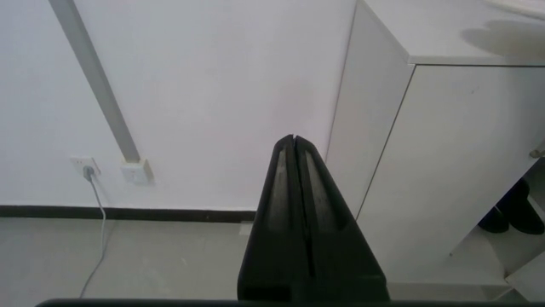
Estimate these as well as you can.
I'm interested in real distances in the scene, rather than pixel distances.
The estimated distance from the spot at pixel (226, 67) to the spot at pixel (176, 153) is 28.6 centimetres.
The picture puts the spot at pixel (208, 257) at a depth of 86.5 centimetres.
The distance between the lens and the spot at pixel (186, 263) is 85.6 centimetres.
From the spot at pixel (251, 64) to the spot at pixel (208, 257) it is 60.1 centimetres.
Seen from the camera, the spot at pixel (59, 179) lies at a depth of 83.6 centimetres.
